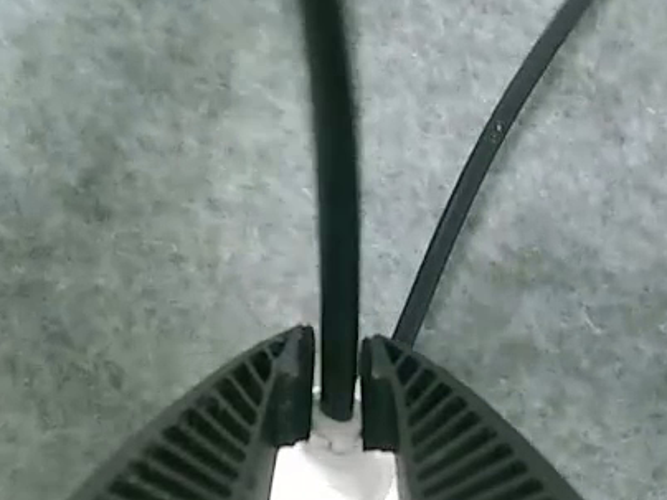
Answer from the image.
1. Looking at this photo, what's the depth of pixel <605, 144>, in millimeters? Use a full sentence.
Pixel <605, 144> lies at roughly 176 millimeters from the camera.
2. What's the range from the camera to pixel <5, 481>, in millimeters? Use a full sentence.
The z-distance from the camera to pixel <5, 481> is 194 millimeters.
3. Estimate the distance that separates pixel <108, 30> and pixel <5, 481>. Give it in millimeters. Use a full sentence.
The segment joining pixel <108, 30> and pixel <5, 481> has a length of 119 millimeters.
